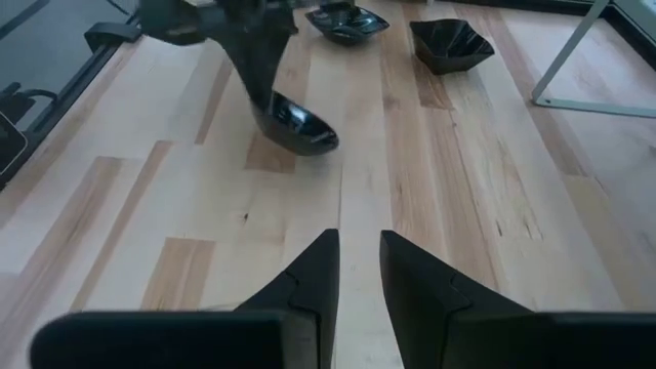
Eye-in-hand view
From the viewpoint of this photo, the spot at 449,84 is forty-one centimetres away.
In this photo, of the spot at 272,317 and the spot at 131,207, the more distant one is the spot at 131,207.
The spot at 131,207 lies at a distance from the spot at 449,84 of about thirty-seven centimetres.
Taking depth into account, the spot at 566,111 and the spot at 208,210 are forty-two centimetres apart.
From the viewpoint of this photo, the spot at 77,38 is forty-one centimetres away.
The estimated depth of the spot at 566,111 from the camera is forty centimetres.
